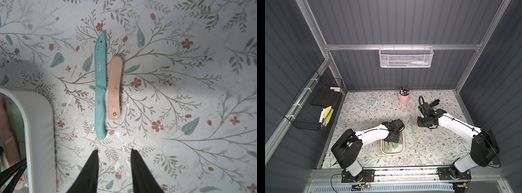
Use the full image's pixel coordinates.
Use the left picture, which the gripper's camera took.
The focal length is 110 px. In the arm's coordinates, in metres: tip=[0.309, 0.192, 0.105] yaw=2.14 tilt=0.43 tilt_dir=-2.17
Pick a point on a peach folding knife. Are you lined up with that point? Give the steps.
Peach folding knife: pixel (114, 90)
Spot straight below the gripper: (127, 121)
Error right in the image: about -0.021 m
Error up in the image: about 0.051 m
Image right, in the arm's axes = (cos(yaw), sin(yaw)) = (cos(2.14), sin(2.14)) = (-0.539, 0.842)
Image up, in the arm's axes = (-sin(yaw), cos(yaw)) = (-0.842, -0.539)
Move = error right * image right + error up * image up = -0.021 * (-0.539, 0.842) + 0.051 * (-0.842, -0.539) = (-0.032, -0.045) m
Target = tip + move = (0.309, 0.192) + (-0.032, -0.045) = (0.277, 0.147) m
Distance to move = sqrt((-0.032)^2 + (-0.045)^2) = 0.055 m
Lined up (within 0.02 m)? 0.055 >= 0.02, so no
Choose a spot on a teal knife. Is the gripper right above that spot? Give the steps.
Teal knife: pixel (100, 100)
Spot straight below the gripper: (127, 121)
Error right in the image: about -0.047 m
Error up in the image: about 0.035 m
Image right, in the arm's axes = (cos(yaw), sin(yaw)) = (cos(2.14), sin(2.14)) = (-0.539, 0.842)
Image up, in the arm's axes = (-sin(yaw), cos(yaw)) = (-0.842, -0.539)
Move = error right * image right + error up * image up = -0.047 * (-0.539, 0.842) + 0.035 * (-0.842, -0.539) = (-0.004, -0.058) m
Target = tip + move = (0.309, 0.192) + (-0.004, -0.058) = (0.305, 0.134) m
Distance to move = sqrt((-0.004)^2 + (-0.058)^2) = 0.058 m
Lined up (within 0.02 m)? 0.058 >= 0.02, so no
